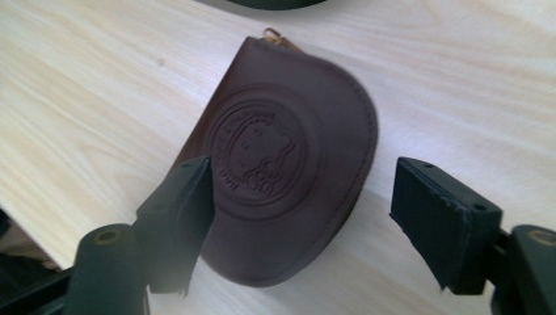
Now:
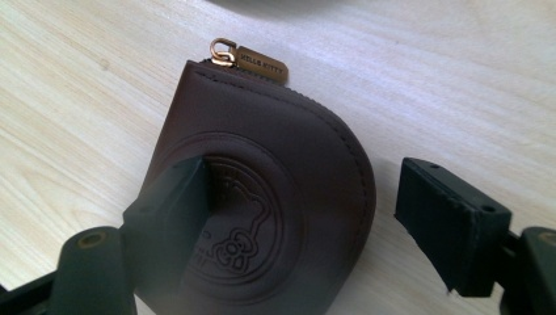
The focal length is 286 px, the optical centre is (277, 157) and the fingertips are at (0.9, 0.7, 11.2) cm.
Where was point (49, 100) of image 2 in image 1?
[113, 90]
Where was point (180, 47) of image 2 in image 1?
[222, 48]
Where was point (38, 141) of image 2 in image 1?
[98, 121]
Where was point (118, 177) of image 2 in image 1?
[160, 145]
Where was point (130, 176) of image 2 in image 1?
[171, 143]
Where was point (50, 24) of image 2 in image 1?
[124, 38]
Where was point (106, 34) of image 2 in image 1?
[165, 42]
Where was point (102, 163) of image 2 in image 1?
[148, 135]
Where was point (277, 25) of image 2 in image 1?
[295, 29]
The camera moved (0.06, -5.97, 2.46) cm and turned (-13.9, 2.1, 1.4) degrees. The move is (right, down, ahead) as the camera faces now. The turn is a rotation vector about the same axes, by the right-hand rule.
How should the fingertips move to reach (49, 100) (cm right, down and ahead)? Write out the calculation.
Same point in image 1: (113, 90)
Lens distortion: small
With the camera's turn undone = (113, 90) rotated by (13.9, -2.1, -1.4) degrees = (80, 13)
Disparity in y = 13 - 100 = -87 px
Pixels from centre = 13 - 157 = -144 px
Depth = (focal length × move down - pixels from centre × move ahead) / disparity = (286 × (-5.97) - (-144) × 2.46) / (-87) = (-1707.42 - (-354.24)) / (-87) = -1353.18 / (-87) = 15.6 cm
Right of the camera ≈ -12.6 cm
Down from the camera ≈ -3.1 cm
Offset = (right, down, depth) - fingertips = (-12.6, -3.1, 15.6) - (0.9, 0.7, 11.2) = (-13.5, -3.8, 4.4) cm
Between the fingers? no
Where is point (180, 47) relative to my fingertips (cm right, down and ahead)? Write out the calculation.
Same point in image 1: (222, 48)
Lens distortion: small
With the camera's turn undone = (222, 48) rotated by (13.9, -2.1, -1.4) degrees = (199, -41)
Disparity in y = -41 - 47 = -88 px
Pixels from centre = -41 - 157 = -198 px
Depth = (focal length × move down - pixels from centre × move ahead) / disparity = (286 × (-5.97) - (-198) × 2.46) / (-88) = (-1707.42 - (-487.08)) / (-88) = -1220.34 / (-88) = 13.9 cm
Right of the camera = (x - centre x) × depth / focal length = (180 - 277) × 13.9 / 286 = -4.7 cm
Down from the camera = (y - centre y) × depth / focal length = (47 - 157) × 13.9 / 286 = -5.3 cm
Offset = (right, down, depth) - fingertips = (-4.7, -5.3, 13.9) - (0.9, 0.7, 11.2) = (-5.6, -6.0, 2.7) cm
Between the fingers? no
